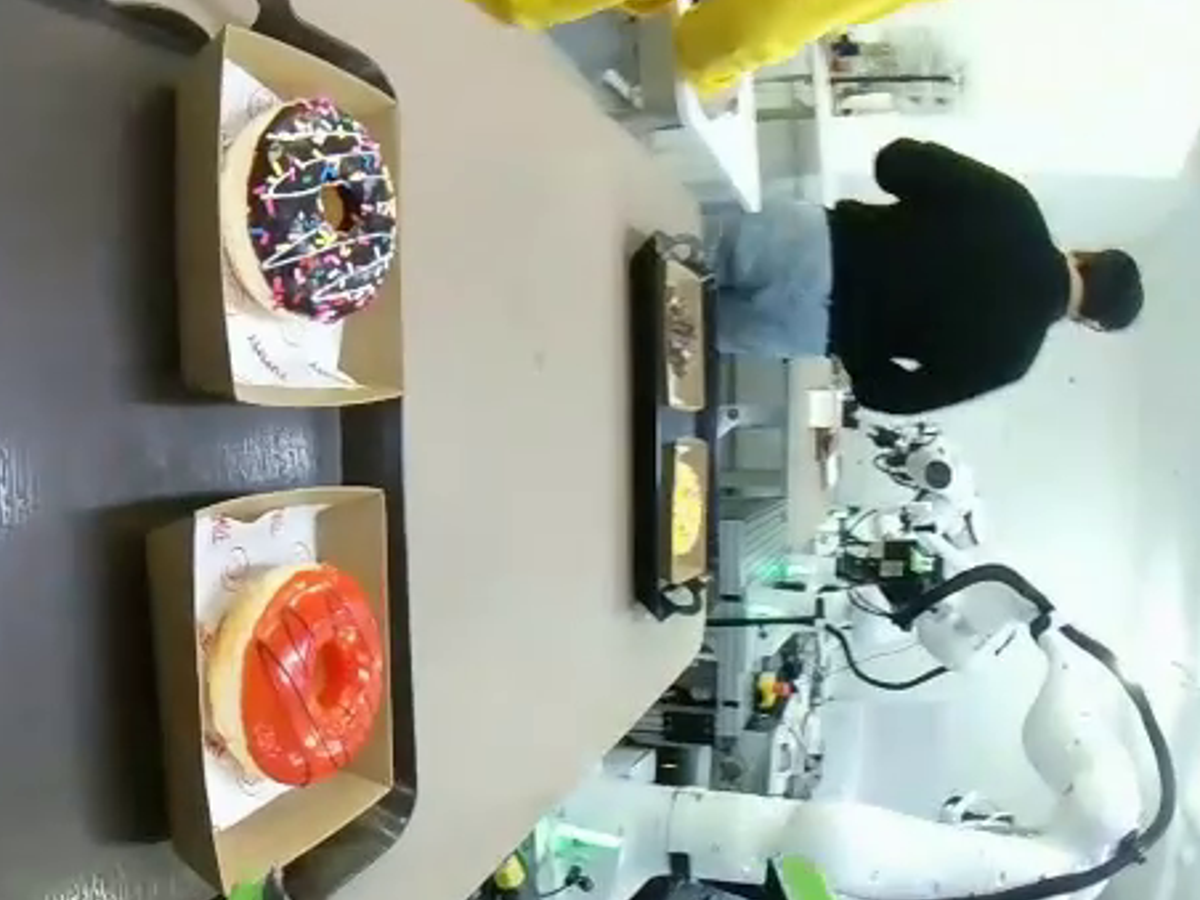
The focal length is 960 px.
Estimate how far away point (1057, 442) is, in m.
4.58
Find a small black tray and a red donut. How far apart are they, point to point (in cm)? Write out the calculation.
Small black tray: at (670, 423), depth ≈ 92.7 cm
Red donut: at (298, 649), depth ≈ 37.1 cm
Offset in the image plane ≈ 28.7 cm
Depth offset = 92.7 - 37.1 = 55.6 cm
Distance = √(offset in the image plane² + depth offset²) = √(28.7² + 55.6²) = 62.6 cm
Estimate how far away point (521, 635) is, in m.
0.68
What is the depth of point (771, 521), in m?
2.86
